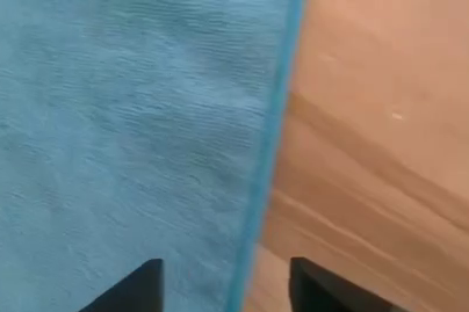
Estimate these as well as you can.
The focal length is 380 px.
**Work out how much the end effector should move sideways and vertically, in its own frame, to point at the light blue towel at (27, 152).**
8.0 cm left, then 2.3 cm up

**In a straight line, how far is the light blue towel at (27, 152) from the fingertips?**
10.3 cm

